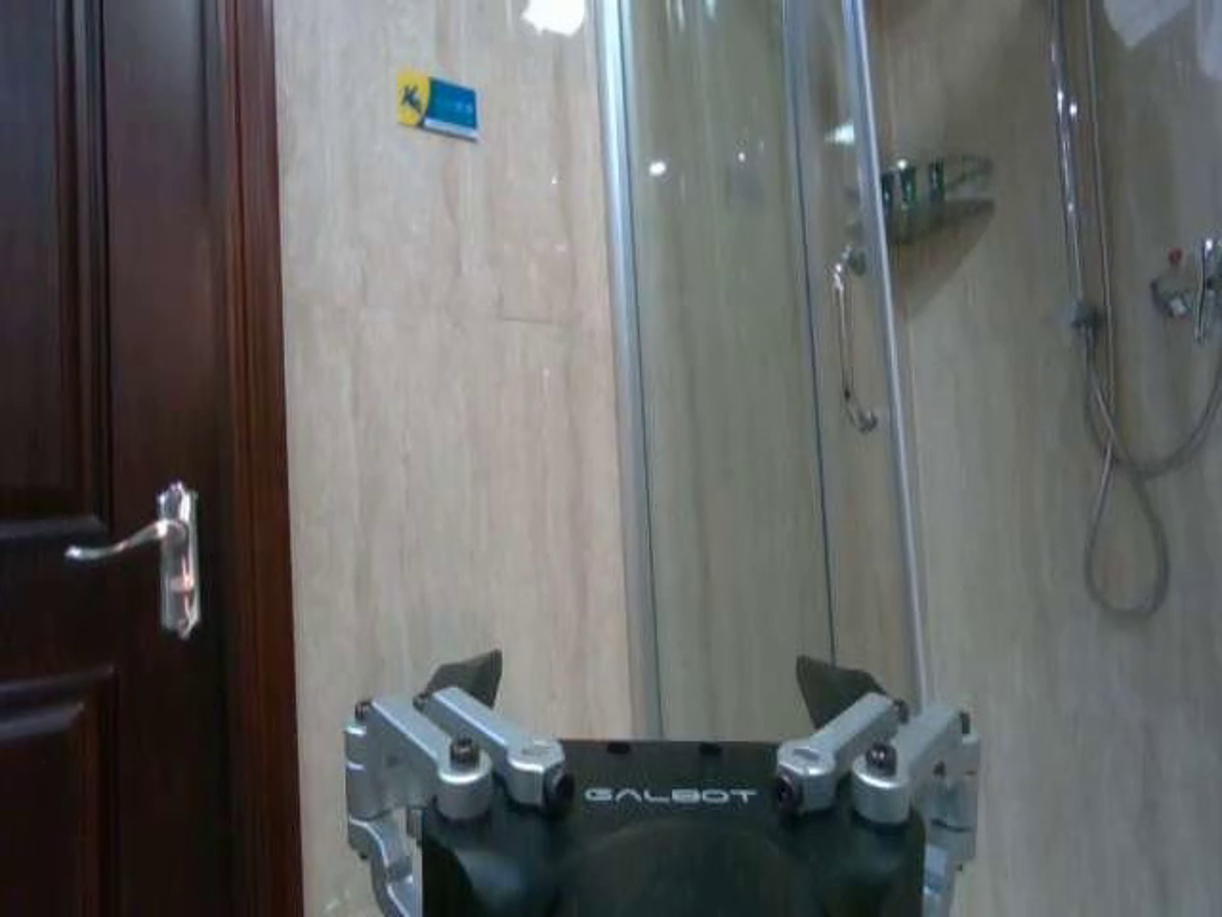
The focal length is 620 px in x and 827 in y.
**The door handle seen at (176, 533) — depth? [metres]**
0.786 m

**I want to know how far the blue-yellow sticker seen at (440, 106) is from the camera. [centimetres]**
93.4 cm

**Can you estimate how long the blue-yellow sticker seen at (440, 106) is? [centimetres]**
11.5 cm

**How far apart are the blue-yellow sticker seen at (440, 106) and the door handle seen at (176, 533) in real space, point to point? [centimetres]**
57.5 cm

